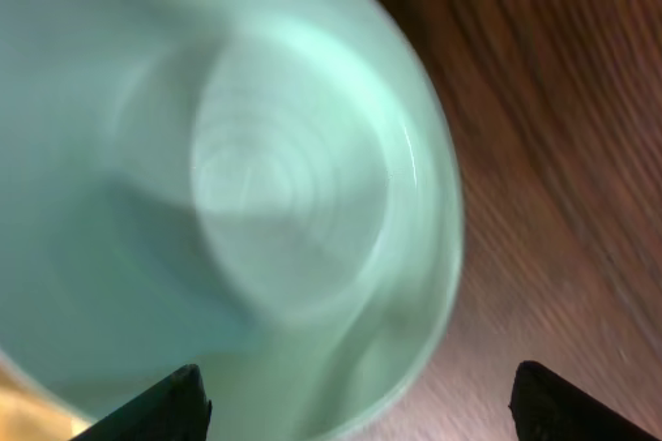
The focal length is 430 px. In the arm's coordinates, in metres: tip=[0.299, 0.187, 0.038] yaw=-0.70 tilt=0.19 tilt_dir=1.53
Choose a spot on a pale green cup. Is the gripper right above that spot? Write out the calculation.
Pale green cup: at (204, 202)
Spot straight below the gripper: (364, 362)
Gap right in the image: about -0.056 m
Gap up in the image: about 0.030 m
Image right, in the arm's axes = (cos(yaw), sin(yaw)) = (cos(-0.70), sin(-0.70)) = (0.765, -0.644)
Image up, in the arm's axes = (-sin(yaw), cos(yaw)) = (0.644, 0.765)
Move = gap right * image right + gap up * image up = -0.056 * (0.765, -0.644) + 0.030 * (0.644, 0.765) = (-0.024, 0.059) m
Goal = tip + move = (0.299, 0.187) + (-0.024, 0.059) = (0.275, 0.246) m
Distance to move = sqrt((-0.024)^2 + 0.059^2) = 0.064 m
Lined up (within 0.02 m)? 0.064 >= 0.02, so no
